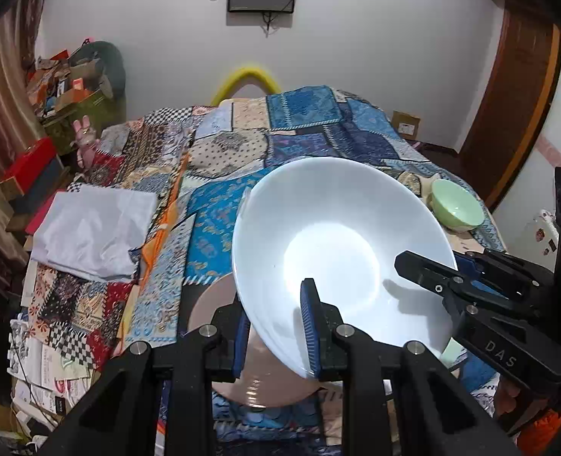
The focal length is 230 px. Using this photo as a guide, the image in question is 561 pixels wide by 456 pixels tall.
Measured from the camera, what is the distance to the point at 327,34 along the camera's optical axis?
1.13 metres

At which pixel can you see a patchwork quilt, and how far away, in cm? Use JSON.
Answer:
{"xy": [301, 141], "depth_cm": 69.6}

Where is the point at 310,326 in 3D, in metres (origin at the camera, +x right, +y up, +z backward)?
(0.012, -0.039, -0.087)

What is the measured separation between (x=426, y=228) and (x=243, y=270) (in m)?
0.13

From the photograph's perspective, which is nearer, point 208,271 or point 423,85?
point 208,271

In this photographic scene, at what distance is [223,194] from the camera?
40.3 centimetres

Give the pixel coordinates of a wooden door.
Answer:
(514, 96)

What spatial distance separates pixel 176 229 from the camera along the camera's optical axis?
1.306 feet

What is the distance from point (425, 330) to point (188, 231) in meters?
0.35

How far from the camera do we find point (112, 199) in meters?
0.53

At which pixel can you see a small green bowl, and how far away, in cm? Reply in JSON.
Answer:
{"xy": [456, 210], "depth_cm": 43.4}

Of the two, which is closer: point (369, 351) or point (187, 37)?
point (369, 351)

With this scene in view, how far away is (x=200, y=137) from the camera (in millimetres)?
676

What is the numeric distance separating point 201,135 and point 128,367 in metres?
0.74

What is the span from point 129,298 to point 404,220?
444 mm

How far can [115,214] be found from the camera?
1.715 ft

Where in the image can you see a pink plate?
[217,305]

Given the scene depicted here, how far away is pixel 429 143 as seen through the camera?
6.180 feet

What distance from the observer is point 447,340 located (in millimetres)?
96

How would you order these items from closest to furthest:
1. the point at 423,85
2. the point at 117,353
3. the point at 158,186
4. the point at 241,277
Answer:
the point at 241,277, the point at 117,353, the point at 158,186, the point at 423,85

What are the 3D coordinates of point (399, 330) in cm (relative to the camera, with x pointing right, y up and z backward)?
(7.8, -6.6, -12.8)

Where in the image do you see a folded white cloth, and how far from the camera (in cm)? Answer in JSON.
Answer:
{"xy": [91, 233], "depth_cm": 49.4}

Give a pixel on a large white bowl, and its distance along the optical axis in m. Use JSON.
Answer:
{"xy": [339, 244], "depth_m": 0.164}
